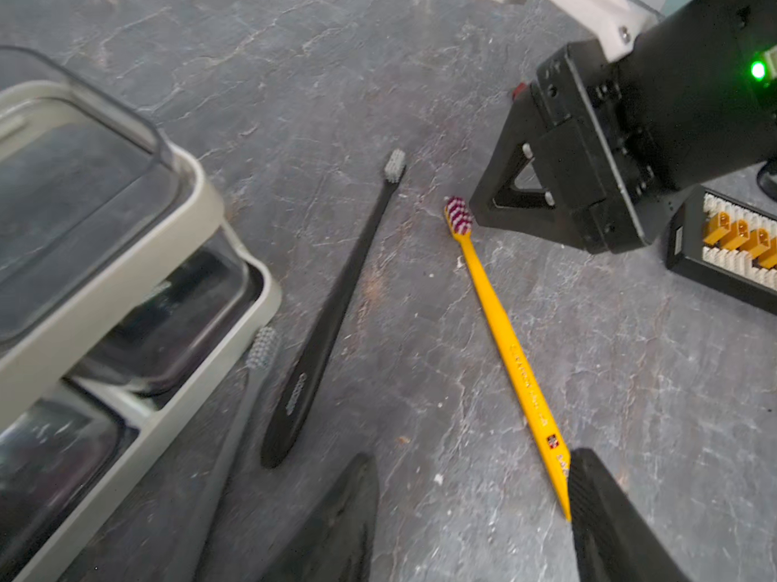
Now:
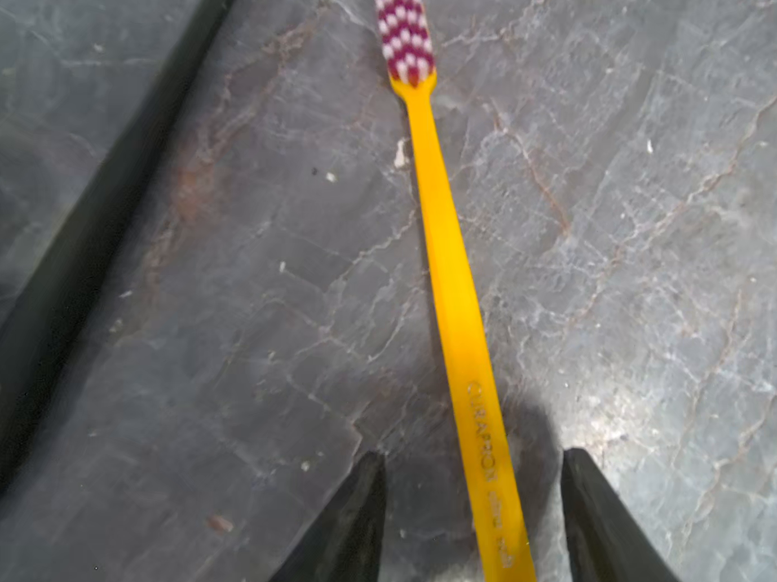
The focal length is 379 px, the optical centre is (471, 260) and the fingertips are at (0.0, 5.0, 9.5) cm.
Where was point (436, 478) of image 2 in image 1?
[502, 401]
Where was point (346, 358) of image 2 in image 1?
[451, 351]
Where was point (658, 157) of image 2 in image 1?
[567, 249]
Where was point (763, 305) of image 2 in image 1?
[630, 303]
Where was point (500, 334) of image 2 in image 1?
[518, 331]
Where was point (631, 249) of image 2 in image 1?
[566, 287]
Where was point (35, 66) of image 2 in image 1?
[301, 248]
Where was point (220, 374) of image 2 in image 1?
[394, 367]
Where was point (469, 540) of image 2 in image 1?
[524, 428]
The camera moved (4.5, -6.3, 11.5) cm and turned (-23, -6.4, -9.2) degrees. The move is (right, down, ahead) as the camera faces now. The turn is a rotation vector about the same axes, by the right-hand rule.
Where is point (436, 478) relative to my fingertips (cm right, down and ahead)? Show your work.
In image 1: (502, 401)
Lens distortion: small
With the camera's turn undone = (502, 401) rotated by (23, 6.4, 9.2) degrees = (532, 250)
Shift in y = 250 - 478 = -228 px
Pixels from centre = 250 - 260 = -10 px
Depth = (focal length × move down - pixels from centre × move ahead) / shift = (379 × (-6.3) - (-10) × 11.5) / (-228) = (-2387.7 - (-115)) / (-228) = -2272.7 / (-228) = 10.0 cm
Right of the camera ≈ -0.9 cm
Down from the camera ≈ 5.4 cm
From the fingertips = (right, down, depth) - fingertips = (-0.9, 5.4, 10.0) - (0.0, 5.0, 9.5) = (-0.9, 0.4, 0.5) cm
Between the fingers? yes
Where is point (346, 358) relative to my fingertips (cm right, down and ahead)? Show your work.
In image 1: (451, 351)
Lens distortion: small
With the camera's turn undone = (451, 351) rotated by (23, 6.4, 9.2) degrees = (492, 196)
Shift in y = 196 - 358 = -162 px
Pixels from centre = 196 - 260 = -64 px
Depth = (focal length × move down - pixels from centre × move ahead) / shift = (379 × (-6.3) - (-64) × 11.5) / (-162) = (-2387.7 - (-736)) / (-162) = -1651.7 / (-162) = 10.2 cm
Right of the camera = (x - centre x) × depth / focal length = (346 - 471) × 10.2 / 379 = -3.4 cm
Down from the camera = (y - centre y) × depth / focal length = (358 - 260) × 10.2 / 379 = 2.6 cm
From the fingertips = (right, down, depth) - fingertips = (-3.4, 2.6, 10.2) - (0.0, 5.0, 9.5) = (-3.4, -2.4, 0.7) cm
Between the fingers? no
